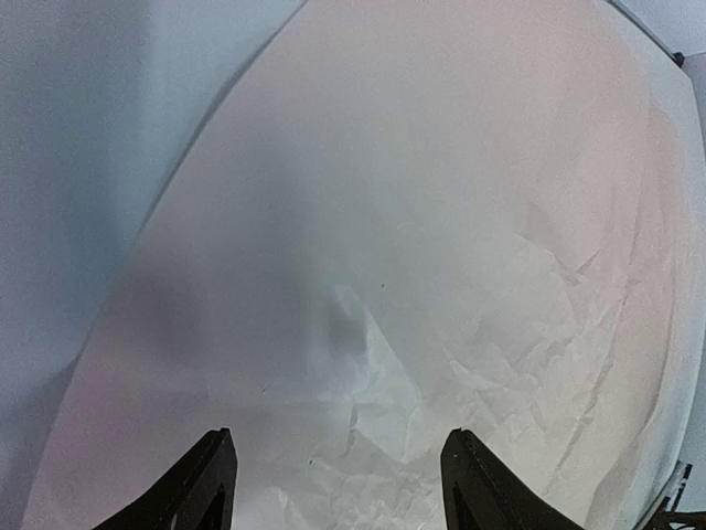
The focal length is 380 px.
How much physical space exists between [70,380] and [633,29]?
495 millimetres

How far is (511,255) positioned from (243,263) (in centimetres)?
11.8

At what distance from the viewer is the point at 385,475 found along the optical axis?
13.6 cm

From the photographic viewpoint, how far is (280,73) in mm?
112

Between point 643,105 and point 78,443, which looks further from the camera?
point 643,105

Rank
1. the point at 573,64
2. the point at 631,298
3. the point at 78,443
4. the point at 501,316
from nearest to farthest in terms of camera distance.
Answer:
1. the point at 78,443
2. the point at 501,316
3. the point at 573,64
4. the point at 631,298

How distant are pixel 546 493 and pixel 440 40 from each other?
280mm

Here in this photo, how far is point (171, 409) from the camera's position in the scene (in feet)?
0.33

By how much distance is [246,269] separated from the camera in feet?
0.36

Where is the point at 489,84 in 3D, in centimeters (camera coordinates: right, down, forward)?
(6.7, -8.0, 15.2)

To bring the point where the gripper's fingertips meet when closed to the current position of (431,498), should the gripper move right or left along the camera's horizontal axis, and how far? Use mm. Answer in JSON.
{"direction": "right", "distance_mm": 41}

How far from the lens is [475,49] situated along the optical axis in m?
0.15

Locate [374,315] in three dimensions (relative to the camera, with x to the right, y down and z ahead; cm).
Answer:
(1.1, 2.0, 13.1)

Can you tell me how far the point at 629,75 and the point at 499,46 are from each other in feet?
0.64

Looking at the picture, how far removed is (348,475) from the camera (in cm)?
12.9

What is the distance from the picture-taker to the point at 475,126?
149 mm

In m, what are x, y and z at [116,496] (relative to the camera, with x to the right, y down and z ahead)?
(-0.076, 0.080, 0.092)

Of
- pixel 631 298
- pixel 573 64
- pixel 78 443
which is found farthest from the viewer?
pixel 631 298

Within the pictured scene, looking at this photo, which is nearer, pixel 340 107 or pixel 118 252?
pixel 118 252

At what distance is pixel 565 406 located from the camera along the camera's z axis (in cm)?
19.3

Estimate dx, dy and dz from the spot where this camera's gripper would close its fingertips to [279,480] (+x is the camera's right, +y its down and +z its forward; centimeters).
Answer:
(-2.3, 2.8, 2.4)

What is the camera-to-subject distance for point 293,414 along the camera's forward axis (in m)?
0.12

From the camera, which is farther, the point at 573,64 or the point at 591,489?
the point at 591,489

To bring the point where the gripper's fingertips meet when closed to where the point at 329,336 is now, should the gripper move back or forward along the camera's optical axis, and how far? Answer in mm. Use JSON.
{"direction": "forward", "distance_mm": 30}

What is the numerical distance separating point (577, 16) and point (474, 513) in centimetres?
30.1

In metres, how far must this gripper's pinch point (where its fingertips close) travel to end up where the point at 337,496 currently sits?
0.05

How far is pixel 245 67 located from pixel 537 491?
0.920ft
